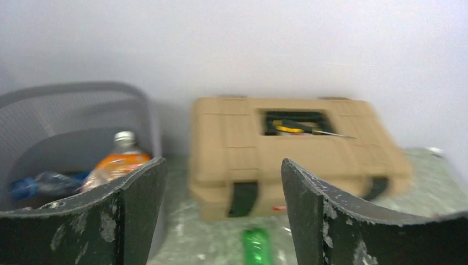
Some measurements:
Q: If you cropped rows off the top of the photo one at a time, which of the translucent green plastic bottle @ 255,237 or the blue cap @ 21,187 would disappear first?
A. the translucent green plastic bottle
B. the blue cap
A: B.
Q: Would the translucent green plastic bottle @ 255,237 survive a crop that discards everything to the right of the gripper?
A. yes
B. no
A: B.
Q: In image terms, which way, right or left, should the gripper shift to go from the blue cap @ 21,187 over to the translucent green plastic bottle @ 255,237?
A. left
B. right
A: B.
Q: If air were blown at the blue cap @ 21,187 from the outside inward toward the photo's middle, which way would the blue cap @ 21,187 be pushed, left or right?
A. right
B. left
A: A.
